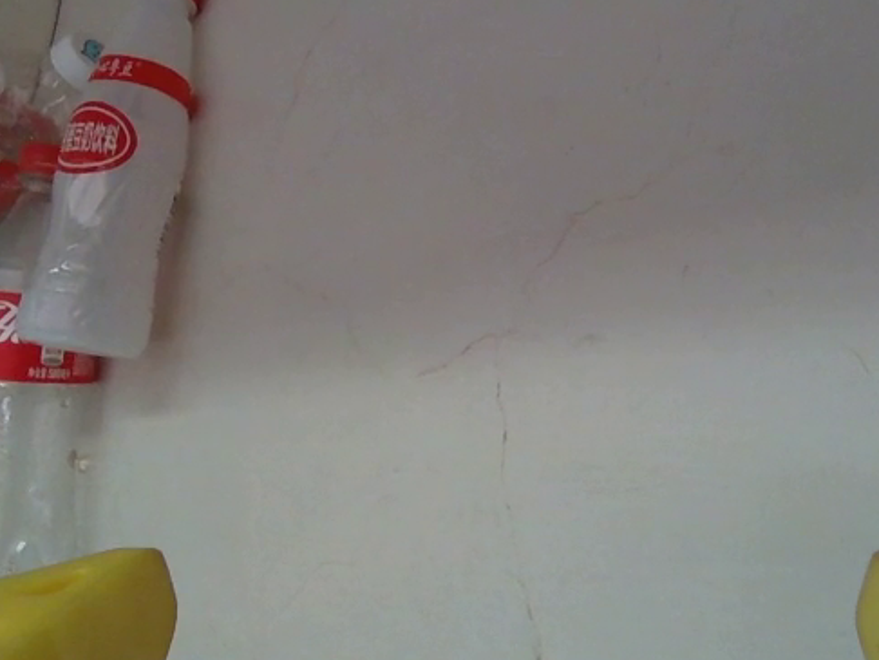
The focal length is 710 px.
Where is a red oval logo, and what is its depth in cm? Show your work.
Location: (98, 143)
Edges: (64, 137), (136, 137)
Apparent size = 136 - 64 = 72 px
Real size ≈ 3.5 cm
Distance = focal length · real size / apparent size = 710 · 3.5 / 72 = 34.5 cm
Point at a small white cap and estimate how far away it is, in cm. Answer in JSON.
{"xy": [73, 53], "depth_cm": 38.7}
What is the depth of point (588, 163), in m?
0.230
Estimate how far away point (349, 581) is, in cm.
27.4
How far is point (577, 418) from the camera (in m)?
0.224
